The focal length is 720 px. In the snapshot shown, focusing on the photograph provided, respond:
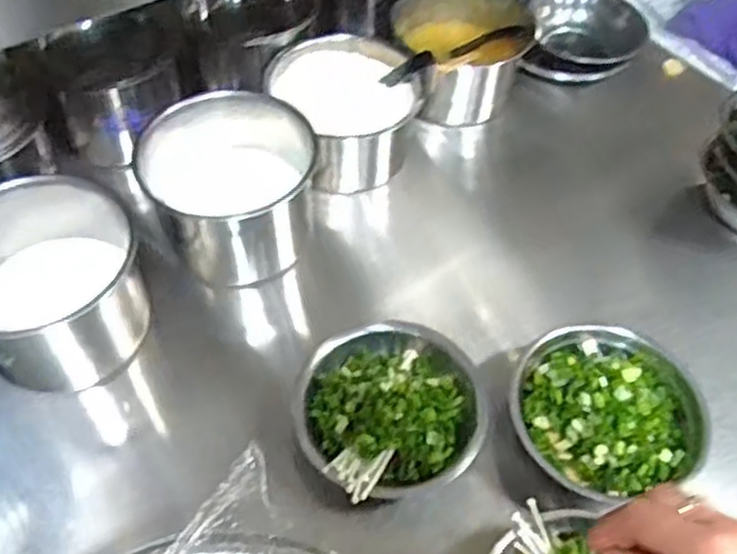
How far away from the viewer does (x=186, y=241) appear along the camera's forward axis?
2.073ft

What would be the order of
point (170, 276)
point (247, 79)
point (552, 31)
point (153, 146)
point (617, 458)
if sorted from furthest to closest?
1. point (552, 31)
2. point (247, 79)
3. point (170, 276)
4. point (153, 146)
5. point (617, 458)

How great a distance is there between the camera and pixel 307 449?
0.524 m

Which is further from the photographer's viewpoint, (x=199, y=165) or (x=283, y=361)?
(x=283, y=361)

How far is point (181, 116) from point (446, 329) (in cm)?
68.5

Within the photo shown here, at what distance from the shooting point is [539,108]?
34.05 inches

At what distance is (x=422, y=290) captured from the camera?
1.158m

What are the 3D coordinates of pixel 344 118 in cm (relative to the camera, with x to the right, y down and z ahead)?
(-2.3, -15.3, 69.7)

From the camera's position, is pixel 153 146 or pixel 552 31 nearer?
pixel 153 146

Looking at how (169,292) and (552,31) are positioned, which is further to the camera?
(552,31)

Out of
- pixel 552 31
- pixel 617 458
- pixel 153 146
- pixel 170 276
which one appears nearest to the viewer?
pixel 617 458

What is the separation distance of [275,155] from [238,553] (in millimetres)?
345

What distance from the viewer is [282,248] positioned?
68.2 centimetres

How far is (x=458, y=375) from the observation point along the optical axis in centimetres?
58.2

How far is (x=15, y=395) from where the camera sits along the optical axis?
607 millimetres

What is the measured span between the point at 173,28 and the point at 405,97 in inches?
9.97

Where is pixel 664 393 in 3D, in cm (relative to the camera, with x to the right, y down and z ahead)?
(23.5, 9.3, 57.2)

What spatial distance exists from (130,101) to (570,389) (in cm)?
49.8

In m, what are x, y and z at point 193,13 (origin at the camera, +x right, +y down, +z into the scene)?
(-0.179, -0.270, 0.737)

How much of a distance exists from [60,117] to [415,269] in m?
0.600

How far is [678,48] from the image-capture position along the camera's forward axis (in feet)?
2.889

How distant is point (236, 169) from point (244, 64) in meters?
0.188

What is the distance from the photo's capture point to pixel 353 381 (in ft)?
1.836
